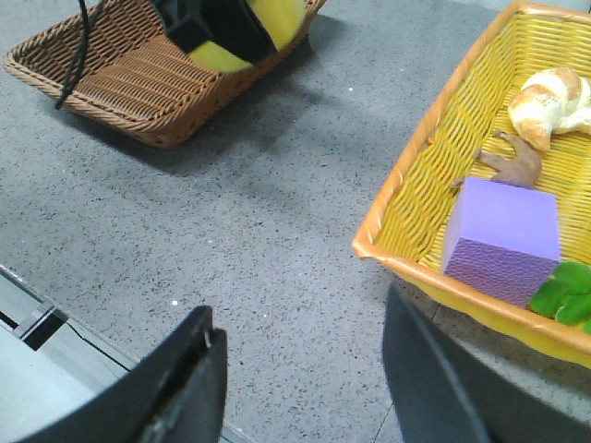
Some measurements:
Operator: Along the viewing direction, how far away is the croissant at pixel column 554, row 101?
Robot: 0.414m.
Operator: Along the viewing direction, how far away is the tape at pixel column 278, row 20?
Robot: 0.334m.
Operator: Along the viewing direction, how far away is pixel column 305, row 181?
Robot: 0.440m.
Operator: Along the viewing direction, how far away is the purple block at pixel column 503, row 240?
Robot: 0.289m.
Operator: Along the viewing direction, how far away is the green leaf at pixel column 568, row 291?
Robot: 0.308m.
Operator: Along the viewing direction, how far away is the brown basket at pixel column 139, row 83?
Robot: 0.544m.
